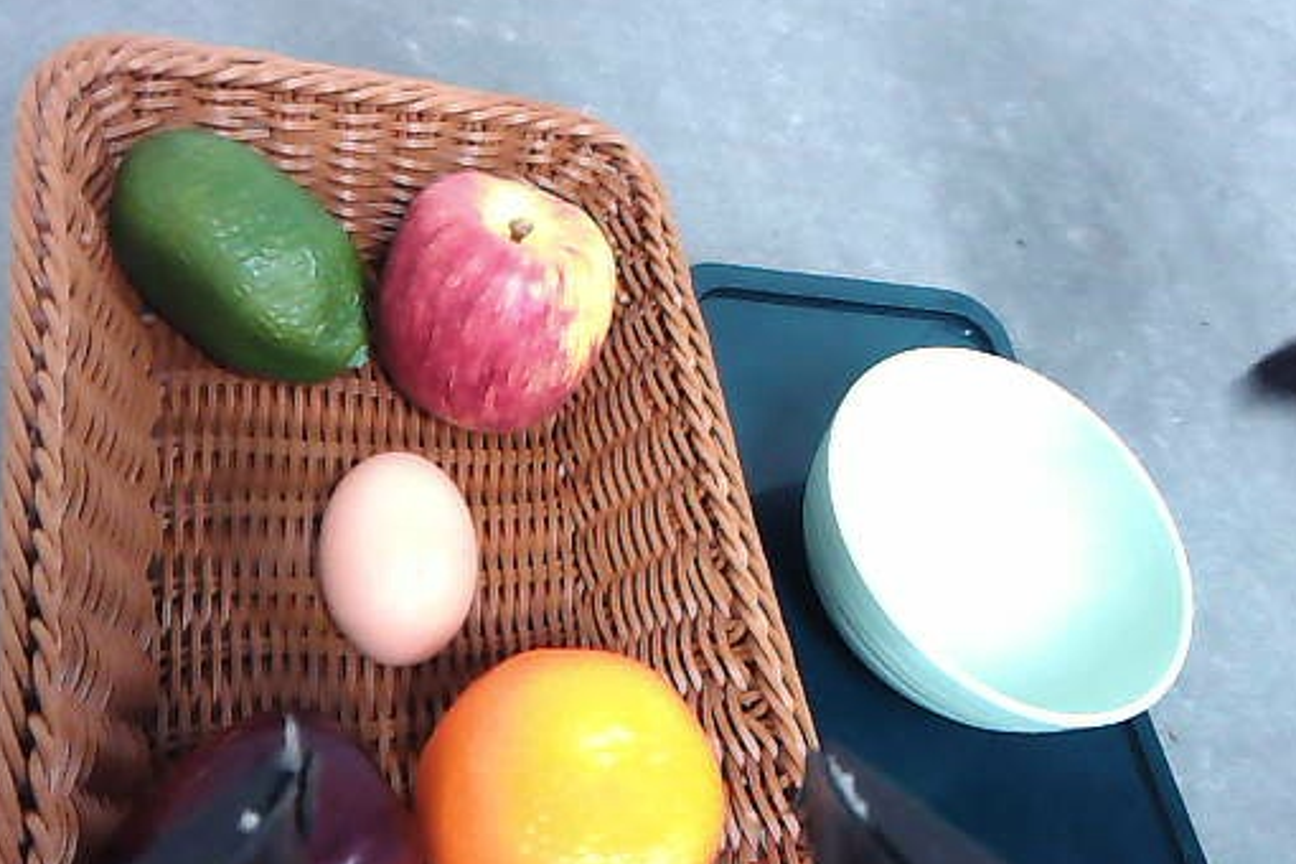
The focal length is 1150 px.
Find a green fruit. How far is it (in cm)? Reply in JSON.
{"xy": [229, 252], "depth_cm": 32.1}
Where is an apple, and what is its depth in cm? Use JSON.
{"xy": [496, 285], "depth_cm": 32.4}
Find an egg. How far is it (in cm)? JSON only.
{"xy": [395, 534], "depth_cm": 31.1}
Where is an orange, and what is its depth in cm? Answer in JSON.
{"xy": [570, 794], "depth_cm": 27.0}
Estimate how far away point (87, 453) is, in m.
0.290
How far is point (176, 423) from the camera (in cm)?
34.6
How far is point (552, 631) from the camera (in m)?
0.360
